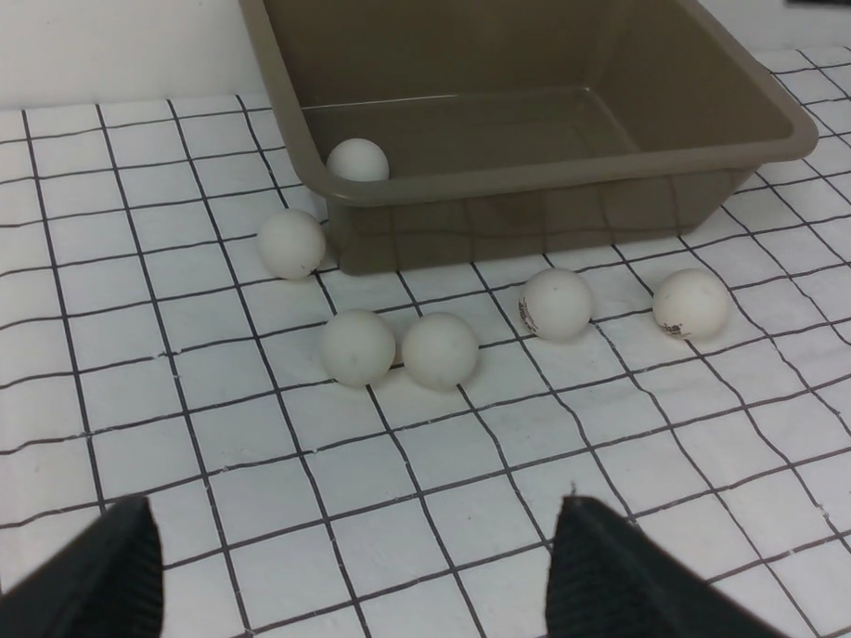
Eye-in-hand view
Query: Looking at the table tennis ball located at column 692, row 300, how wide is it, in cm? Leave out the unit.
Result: 4.3
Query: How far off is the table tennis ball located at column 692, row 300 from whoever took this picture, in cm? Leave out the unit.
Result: 47.9
